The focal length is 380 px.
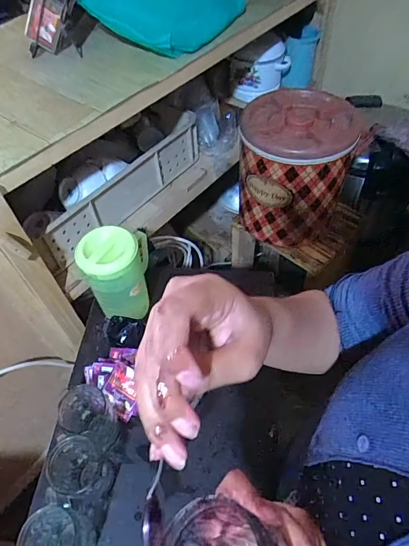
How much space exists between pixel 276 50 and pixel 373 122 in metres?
0.394

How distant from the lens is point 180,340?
0.177 meters

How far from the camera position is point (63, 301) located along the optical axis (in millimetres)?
933

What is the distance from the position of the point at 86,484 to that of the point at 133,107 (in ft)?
2.371

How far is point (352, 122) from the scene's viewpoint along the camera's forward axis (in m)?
0.883

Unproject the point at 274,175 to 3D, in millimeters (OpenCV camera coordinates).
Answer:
(160, -225, 880)

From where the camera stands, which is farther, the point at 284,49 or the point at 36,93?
the point at 284,49

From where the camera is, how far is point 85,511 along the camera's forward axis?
60.2 centimetres

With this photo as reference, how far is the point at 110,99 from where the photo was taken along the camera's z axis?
2.611ft

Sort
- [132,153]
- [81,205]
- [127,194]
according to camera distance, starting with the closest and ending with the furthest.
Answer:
[81,205]
[127,194]
[132,153]

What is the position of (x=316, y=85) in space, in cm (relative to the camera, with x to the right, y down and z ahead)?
(44.3, -74.2, 151.6)

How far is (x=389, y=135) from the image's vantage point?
3.565ft

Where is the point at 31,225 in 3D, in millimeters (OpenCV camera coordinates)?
(-412, -113, 914)

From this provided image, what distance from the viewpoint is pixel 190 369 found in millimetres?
177

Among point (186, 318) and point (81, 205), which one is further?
point (81, 205)

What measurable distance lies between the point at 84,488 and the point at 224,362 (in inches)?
21.38

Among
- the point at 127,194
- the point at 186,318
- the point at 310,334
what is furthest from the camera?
the point at 127,194

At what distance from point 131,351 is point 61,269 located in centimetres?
30.0

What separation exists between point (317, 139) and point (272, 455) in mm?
633

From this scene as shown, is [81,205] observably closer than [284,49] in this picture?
Yes

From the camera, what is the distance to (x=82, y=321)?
1027mm

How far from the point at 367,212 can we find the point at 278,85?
22.21 inches

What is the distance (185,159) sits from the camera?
113.2cm
